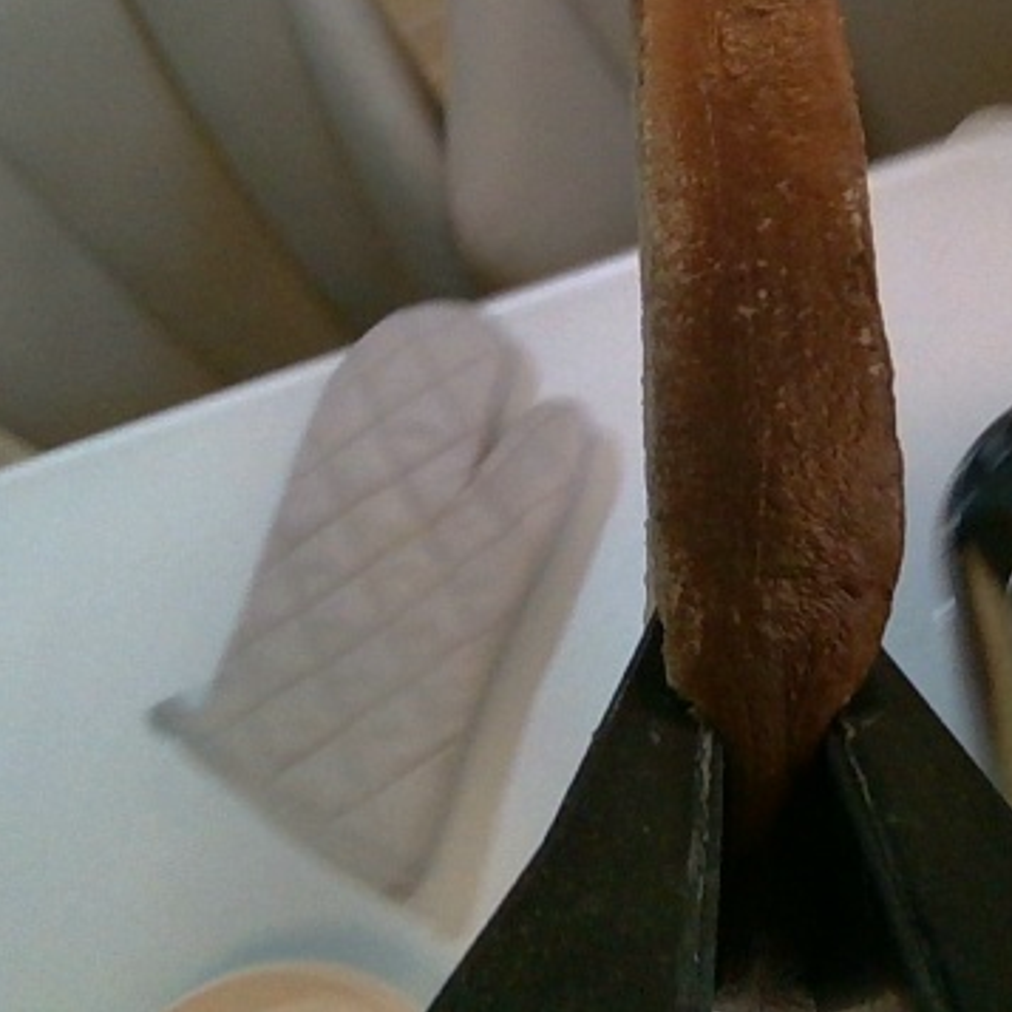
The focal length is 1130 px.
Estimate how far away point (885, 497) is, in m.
0.08
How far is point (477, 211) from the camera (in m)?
0.66
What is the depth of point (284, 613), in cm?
52.6
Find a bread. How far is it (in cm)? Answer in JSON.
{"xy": [775, 463], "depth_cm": 8.2}
